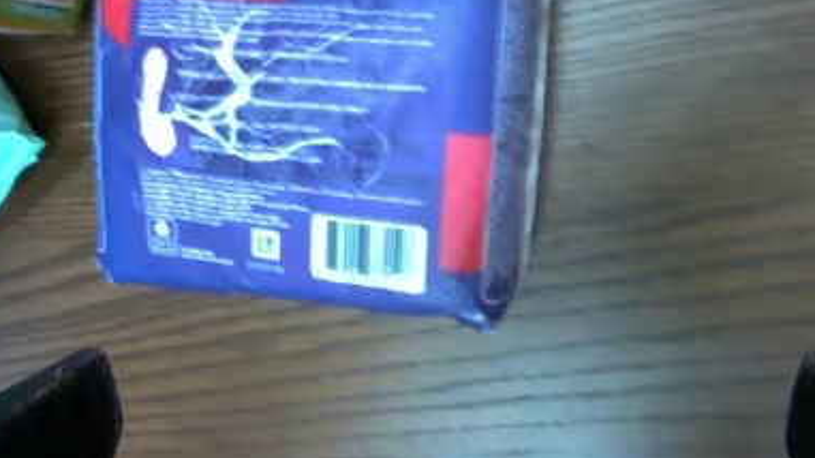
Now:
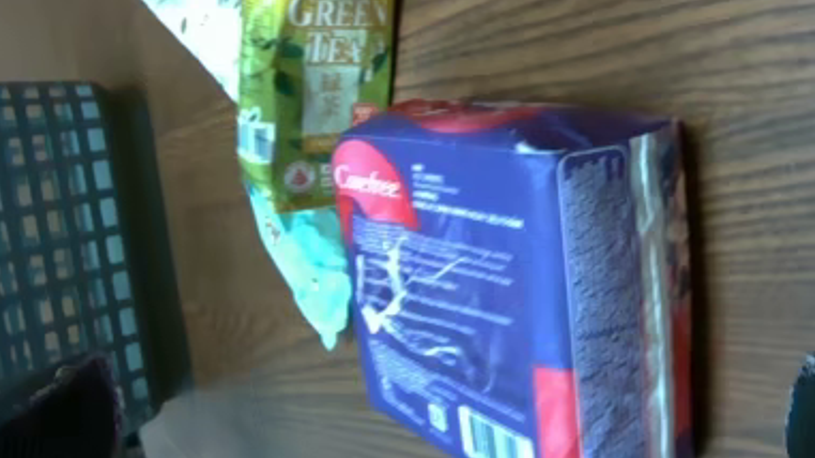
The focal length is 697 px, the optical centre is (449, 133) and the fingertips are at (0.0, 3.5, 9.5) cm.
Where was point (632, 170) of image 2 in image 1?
out of view
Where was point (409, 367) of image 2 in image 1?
[228, 187]
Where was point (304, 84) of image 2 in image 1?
out of view
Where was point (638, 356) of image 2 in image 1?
[528, 131]
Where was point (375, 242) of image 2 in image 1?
[197, 25]
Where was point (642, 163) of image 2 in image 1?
out of view
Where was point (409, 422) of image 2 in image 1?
[205, 270]
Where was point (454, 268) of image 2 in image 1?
[347, 37]
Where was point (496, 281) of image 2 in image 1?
[410, 44]
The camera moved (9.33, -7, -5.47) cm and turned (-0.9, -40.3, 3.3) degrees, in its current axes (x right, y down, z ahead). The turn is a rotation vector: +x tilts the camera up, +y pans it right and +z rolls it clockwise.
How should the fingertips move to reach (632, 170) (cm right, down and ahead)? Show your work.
In image 1: out of view, so can't triangulate
Depth by eye ≈ 18.6 cm
Right of the camera = (x − centre x) × depth ÷ focal length = (632 − 449) × 18.6 ÷ 697 = 4.9 cm
Down from the camera = (y − centre y) × depth ÷ focal length = (170 − 133) × 18.6 ÷ 697 = 1.0 cm
From the fingertips = (right, down, depth) − fingertips = (4.9, 1.0, 18.6) − (0.0, 3.5, 9.5) = (4.9, -2.5, 9.1) cm
Would closing now pinch that exact spot? no
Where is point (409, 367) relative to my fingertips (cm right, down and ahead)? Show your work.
In image 1: (228, 187)
Lens distortion: small
Without the rotation = (228, 187) rotated by (0.9, 40.3, -3.3) degrees = (744, 175)
Disparity in x = 744 − 409 = 335 px
Pixels from centre = 744 − 449 = 295 px
Depth = (focal length × move right − pixels from centre × move ahead) ÷ disparity = (697 × 9.33 − 295 × (-5.47)) ÷ 335 = (6503.01 − (-1613.65)) ÷ 335 = 8116.66 ÷ 335 = 24.2 cm
Right of the camera = (x − centre x) × depth ÷ focal length = (409 − 449) × 24.2 ÷ 697 = -1.4 cm
Down from the camera = (y − centre y) × depth ÷ focal length = (367 − 133) × 24.2 ÷ 697 = 8.1 cm
From the fingertips = (right, down, depth) − fingertips = (-1.4, 8.1, 24.2) − (0.0, 3.5, 9.5) = (-1.4, 4.6, 14.7) cm
Would closing now pinch that exact spot? no
